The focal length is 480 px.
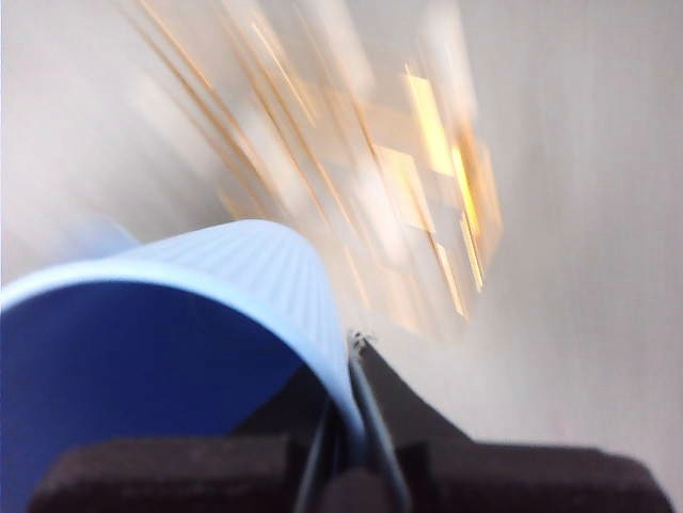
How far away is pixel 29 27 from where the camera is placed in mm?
664

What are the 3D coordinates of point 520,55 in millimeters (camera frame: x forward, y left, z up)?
(479, -168, 198)

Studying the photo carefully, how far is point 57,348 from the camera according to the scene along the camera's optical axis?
13.4 centimetres

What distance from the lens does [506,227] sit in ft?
1.399

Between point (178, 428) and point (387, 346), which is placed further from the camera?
point (387, 346)

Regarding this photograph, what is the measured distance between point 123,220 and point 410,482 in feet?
1.738

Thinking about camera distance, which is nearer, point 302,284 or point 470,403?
point 302,284

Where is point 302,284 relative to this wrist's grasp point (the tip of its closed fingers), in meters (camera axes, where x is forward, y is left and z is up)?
(0.064, 0.020, 0.014)

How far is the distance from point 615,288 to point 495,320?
97mm

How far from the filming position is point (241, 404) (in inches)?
6.81

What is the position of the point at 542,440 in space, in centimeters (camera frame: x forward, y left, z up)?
(36.4, -14.5, -14.0)

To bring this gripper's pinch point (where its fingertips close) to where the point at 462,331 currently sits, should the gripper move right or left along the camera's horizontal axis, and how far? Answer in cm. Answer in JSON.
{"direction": "right", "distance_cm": 9.5}

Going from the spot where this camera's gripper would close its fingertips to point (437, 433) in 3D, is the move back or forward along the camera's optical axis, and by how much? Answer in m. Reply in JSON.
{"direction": "back", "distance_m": 0.050}

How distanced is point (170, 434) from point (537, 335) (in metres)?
0.317

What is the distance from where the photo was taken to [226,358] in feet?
0.636

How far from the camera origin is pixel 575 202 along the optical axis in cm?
42.0

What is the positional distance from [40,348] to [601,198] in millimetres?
421

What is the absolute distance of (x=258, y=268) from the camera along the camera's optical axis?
0.151 meters

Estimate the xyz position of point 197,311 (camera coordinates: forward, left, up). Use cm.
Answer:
(20.0, 6.3, -2.3)

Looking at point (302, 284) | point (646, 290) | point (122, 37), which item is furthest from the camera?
point (122, 37)

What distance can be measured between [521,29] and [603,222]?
0.718 ft

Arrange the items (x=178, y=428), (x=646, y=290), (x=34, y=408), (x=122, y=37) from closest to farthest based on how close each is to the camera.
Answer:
(x=34, y=408), (x=178, y=428), (x=646, y=290), (x=122, y=37)

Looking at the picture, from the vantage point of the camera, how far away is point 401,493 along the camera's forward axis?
0.071m

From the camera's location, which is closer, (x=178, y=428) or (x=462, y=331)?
(x=178, y=428)

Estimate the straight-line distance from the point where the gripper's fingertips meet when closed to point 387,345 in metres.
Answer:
0.287

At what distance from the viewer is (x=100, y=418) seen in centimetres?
14.0

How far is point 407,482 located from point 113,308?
0.124 m
